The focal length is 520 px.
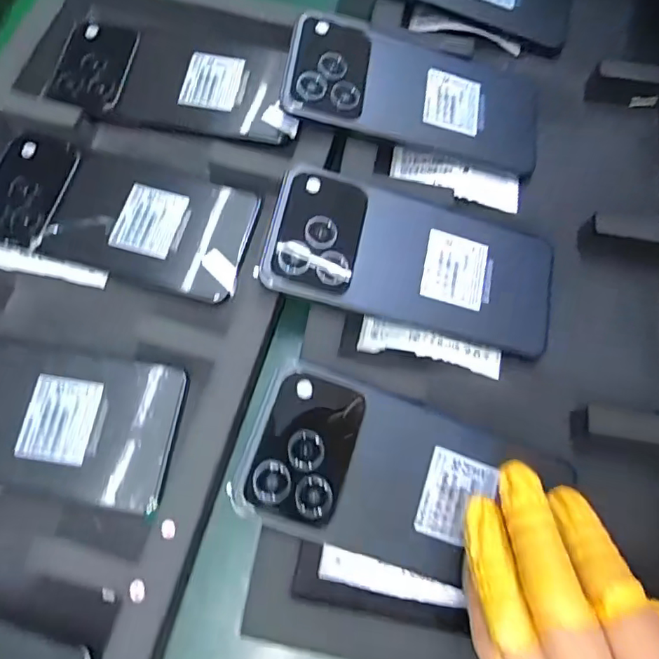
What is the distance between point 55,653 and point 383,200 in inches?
10.61

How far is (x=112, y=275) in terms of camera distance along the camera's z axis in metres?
0.307

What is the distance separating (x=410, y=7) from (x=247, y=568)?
14.39 inches

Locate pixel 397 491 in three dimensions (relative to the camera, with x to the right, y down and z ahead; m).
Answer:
(0.032, 0.077, 0.249)

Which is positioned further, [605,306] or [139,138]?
[139,138]

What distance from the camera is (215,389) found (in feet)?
0.885

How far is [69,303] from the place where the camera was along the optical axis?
30.1 centimetres

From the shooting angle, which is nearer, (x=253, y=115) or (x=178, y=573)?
(x=178, y=573)

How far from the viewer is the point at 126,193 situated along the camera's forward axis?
1.039 feet

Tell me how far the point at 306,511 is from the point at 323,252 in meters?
0.130

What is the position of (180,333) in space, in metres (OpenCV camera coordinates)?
(-0.079, 0.002, 0.277)

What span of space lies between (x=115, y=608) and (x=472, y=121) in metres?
0.328

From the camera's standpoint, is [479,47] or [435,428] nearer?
[435,428]

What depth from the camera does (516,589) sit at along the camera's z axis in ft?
0.643

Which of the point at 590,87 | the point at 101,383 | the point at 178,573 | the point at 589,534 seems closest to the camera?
the point at 589,534

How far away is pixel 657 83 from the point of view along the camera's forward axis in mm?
334

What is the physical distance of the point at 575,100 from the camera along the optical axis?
1.160 ft

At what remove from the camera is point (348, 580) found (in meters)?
0.257

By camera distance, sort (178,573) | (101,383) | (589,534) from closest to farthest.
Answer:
(589,534)
(178,573)
(101,383)

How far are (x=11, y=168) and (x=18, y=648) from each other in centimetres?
26.0

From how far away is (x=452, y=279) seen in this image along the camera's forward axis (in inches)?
11.49

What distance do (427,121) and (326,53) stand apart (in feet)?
0.239

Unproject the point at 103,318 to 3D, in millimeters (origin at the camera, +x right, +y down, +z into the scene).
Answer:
(-128, -6, 295)
